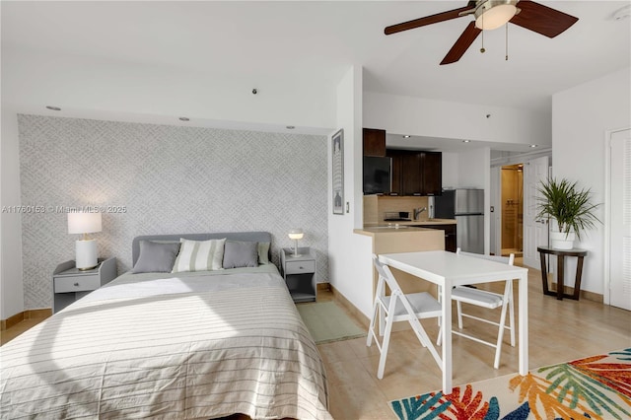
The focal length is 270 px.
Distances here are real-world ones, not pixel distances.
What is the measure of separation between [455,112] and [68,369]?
5.00m

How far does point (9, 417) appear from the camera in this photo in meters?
1.20

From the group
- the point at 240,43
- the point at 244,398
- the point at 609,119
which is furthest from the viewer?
the point at 609,119

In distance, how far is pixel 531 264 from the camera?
530 centimetres

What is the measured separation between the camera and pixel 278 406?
1.49m

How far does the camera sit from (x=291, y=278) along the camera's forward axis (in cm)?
389

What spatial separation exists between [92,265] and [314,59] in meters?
3.35

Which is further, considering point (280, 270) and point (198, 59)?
point (280, 270)

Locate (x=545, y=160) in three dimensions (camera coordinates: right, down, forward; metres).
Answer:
(4.26, -0.92, 4.93)

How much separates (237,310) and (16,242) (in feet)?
9.86

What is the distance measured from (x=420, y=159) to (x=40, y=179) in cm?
556

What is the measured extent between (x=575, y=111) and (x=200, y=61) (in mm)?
4817

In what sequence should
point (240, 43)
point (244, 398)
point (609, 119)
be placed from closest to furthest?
point (244, 398) < point (240, 43) < point (609, 119)

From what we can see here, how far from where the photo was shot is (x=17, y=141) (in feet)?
9.75

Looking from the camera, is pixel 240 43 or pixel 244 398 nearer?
pixel 244 398

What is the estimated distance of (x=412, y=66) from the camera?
309cm

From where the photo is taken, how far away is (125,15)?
223cm

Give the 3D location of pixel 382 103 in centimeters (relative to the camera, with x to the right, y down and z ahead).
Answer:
(96, -155, 386)

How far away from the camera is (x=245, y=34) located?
97.1 inches

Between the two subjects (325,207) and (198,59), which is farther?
(325,207)

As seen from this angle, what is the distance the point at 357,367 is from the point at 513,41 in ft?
10.9

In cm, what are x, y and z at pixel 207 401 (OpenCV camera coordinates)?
(-59, 104, 144)

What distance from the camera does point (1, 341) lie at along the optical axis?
254cm
